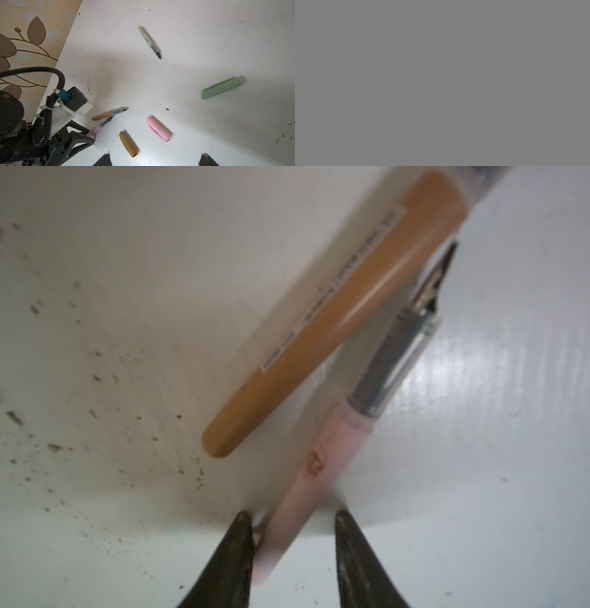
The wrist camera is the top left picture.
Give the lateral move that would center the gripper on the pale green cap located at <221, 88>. Estimate: 10.7 cm right.
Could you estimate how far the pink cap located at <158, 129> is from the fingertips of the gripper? It measures 11.4 cm.
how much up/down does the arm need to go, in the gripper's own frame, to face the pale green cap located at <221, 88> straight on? Move 2.0 cm up.
